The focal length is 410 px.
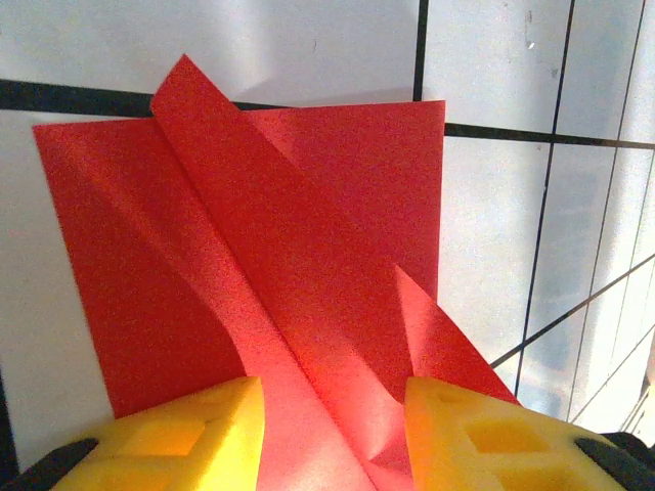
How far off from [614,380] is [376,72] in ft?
1.346

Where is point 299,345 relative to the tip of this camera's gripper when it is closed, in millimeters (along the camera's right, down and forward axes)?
(-8, -12, 0)

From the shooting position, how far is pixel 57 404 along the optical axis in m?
0.067

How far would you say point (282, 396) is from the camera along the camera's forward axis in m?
0.099

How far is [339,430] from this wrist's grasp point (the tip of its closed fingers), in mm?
28

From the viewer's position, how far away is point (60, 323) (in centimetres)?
6.5

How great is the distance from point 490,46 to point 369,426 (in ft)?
0.404

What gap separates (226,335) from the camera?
86 mm

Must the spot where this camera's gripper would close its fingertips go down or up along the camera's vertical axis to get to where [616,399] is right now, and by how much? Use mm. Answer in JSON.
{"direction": "down", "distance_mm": 117}

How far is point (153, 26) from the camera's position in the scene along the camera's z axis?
6.5cm

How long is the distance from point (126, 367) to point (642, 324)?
0.503 meters

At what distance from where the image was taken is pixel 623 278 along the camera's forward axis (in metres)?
0.320

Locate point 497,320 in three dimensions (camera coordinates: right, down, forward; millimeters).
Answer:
(75, 32, 176)

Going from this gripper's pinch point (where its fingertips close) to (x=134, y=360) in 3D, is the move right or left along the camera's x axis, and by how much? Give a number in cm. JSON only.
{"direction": "left", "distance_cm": 3.7}

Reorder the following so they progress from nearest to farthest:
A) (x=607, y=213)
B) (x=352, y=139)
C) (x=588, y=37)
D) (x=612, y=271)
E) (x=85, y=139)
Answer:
(x=85, y=139) → (x=352, y=139) → (x=588, y=37) → (x=607, y=213) → (x=612, y=271)

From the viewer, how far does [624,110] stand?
23.9cm

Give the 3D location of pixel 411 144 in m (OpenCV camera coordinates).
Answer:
(0.024, -0.029, 0.112)

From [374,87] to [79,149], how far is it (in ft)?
0.222

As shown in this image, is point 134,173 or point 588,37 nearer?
point 134,173

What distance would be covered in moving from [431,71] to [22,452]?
0.125 meters

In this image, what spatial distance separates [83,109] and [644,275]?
1.511ft

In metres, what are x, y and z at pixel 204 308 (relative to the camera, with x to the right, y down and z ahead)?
(-0.024, 0.012, 0.081)

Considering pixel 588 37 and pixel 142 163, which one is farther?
pixel 588 37

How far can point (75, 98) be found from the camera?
2.38 inches

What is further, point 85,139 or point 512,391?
point 512,391

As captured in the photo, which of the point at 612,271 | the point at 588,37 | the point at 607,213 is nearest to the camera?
the point at 588,37

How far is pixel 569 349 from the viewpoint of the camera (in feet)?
0.847
